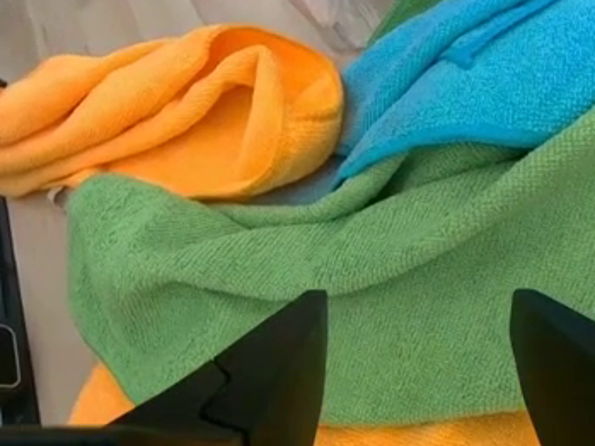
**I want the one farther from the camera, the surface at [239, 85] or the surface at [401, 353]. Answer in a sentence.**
In terms of distance to the camera, between the surface at [239, 85] and the surface at [401, 353] the larger belongs to the surface at [239, 85].

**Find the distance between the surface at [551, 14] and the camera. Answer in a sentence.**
The surface at [551, 14] is at a depth of 20.2 cm.

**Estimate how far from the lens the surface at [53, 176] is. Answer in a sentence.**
The surface at [53, 176] lies at roughly 38.9 cm from the camera.

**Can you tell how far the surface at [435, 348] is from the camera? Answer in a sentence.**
The image puts the surface at [435, 348] at a depth of 21.5 cm.

